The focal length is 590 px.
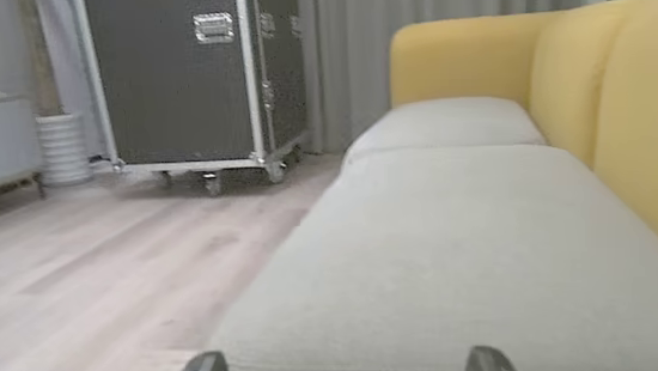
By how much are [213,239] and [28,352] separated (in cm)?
84.0

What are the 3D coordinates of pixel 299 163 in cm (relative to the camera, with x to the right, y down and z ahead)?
(-16.3, -11.3, 338.8)

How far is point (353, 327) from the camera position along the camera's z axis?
0.563 metres

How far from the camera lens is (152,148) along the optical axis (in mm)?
2730

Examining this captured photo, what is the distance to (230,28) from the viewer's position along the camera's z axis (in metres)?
2.558

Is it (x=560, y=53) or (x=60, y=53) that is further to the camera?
(x=60, y=53)

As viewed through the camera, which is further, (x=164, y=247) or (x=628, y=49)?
(x=164, y=247)

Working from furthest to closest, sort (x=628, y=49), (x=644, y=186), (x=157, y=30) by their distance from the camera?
(x=157, y=30) > (x=628, y=49) > (x=644, y=186)

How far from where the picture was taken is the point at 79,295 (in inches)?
65.63

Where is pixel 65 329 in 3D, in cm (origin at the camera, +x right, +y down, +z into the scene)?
(-66.0, 35.4, 143.9)

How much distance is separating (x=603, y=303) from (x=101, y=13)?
2.530 metres

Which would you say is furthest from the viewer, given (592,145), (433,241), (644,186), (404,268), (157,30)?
(157,30)

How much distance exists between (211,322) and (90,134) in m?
2.625

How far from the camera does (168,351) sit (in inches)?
50.84

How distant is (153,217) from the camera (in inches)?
96.71

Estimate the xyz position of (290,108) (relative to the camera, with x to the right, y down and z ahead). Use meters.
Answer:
(-0.194, -0.369, 3.104)

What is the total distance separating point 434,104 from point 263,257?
0.989 metres

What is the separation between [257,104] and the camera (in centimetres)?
261.1

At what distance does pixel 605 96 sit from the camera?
4.633ft

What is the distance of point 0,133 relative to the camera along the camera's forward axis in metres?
2.698

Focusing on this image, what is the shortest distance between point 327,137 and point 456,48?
120.4 cm

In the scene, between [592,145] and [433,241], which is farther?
[592,145]

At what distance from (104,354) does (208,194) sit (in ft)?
4.991
